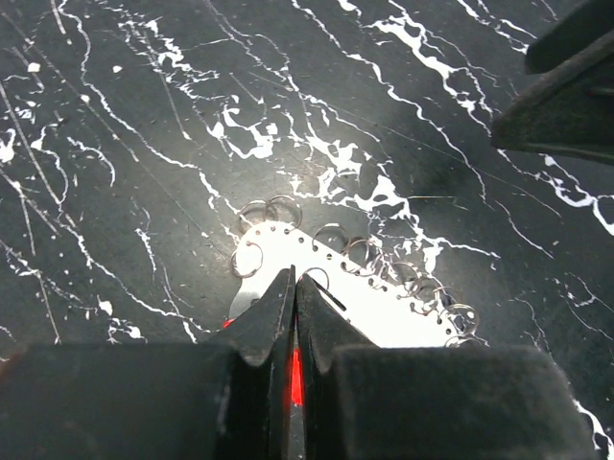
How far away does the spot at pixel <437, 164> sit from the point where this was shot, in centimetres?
25 cm
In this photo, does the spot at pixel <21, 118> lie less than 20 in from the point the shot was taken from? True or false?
True
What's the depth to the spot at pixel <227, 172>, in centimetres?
23 cm
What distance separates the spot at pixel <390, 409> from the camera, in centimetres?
3 cm
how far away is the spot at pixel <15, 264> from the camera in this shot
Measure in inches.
8 in
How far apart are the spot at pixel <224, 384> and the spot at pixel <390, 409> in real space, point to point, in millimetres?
16 mm
